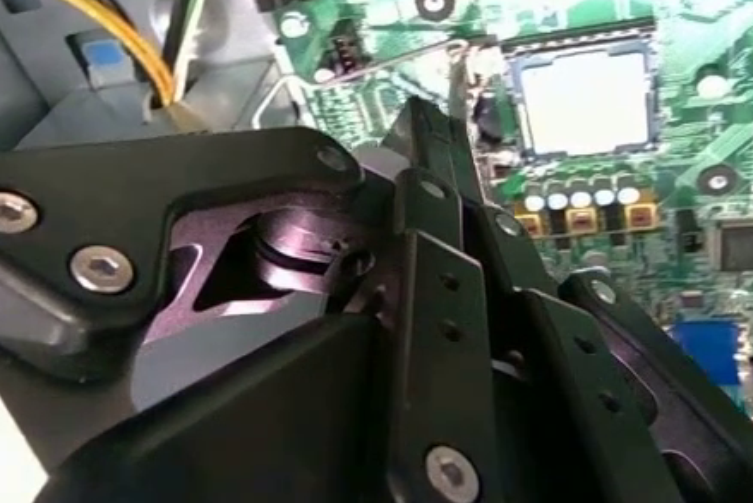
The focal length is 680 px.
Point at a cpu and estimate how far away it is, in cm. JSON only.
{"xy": [584, 100], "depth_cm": 19.8}
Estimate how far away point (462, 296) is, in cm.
9.2
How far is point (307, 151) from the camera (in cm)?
11.3
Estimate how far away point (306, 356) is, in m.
0.078
